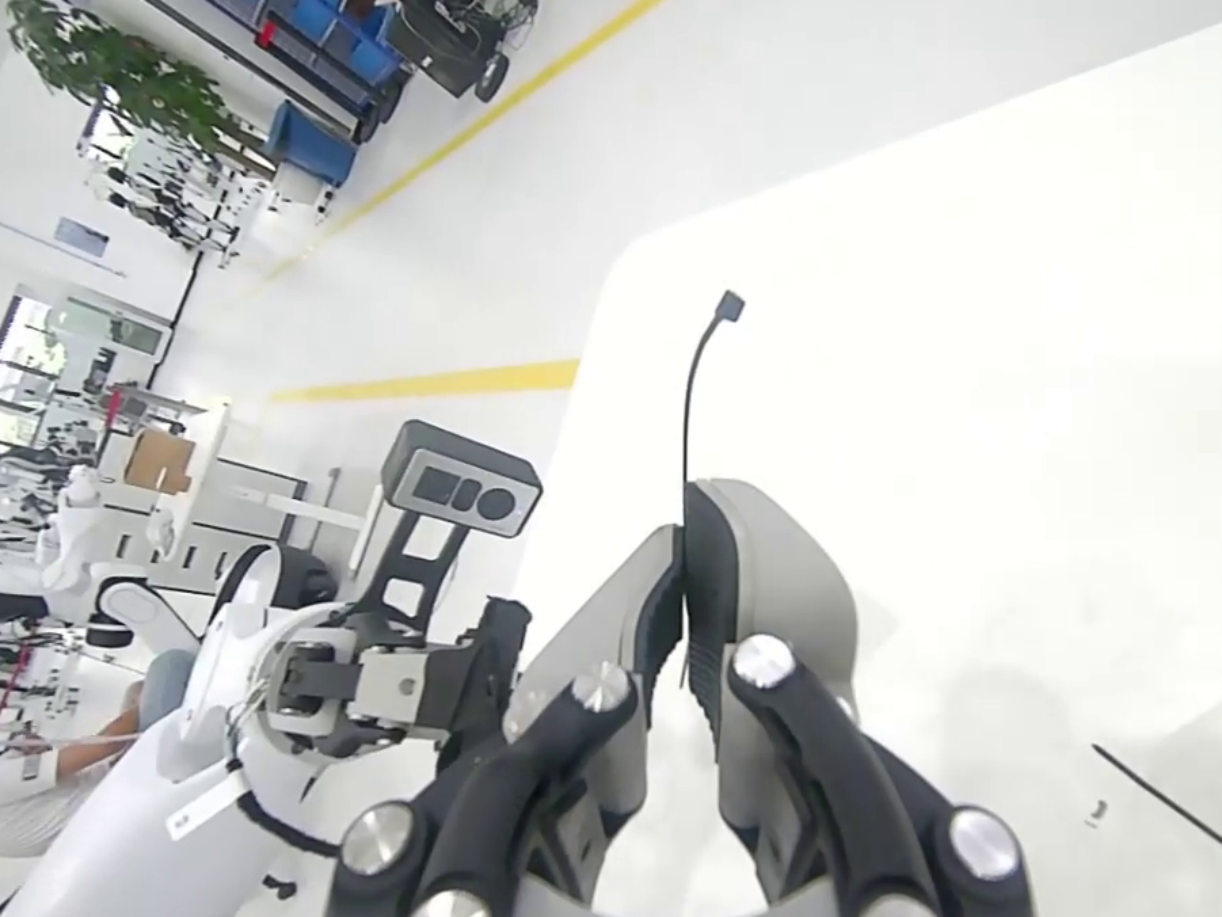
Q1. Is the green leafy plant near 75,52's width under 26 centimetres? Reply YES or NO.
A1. NO

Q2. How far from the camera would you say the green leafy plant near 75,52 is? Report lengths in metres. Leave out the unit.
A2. 3.901

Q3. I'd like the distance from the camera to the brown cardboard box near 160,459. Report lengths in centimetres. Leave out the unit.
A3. 241.0

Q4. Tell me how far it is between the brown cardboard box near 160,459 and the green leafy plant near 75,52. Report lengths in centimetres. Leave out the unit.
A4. 366.3

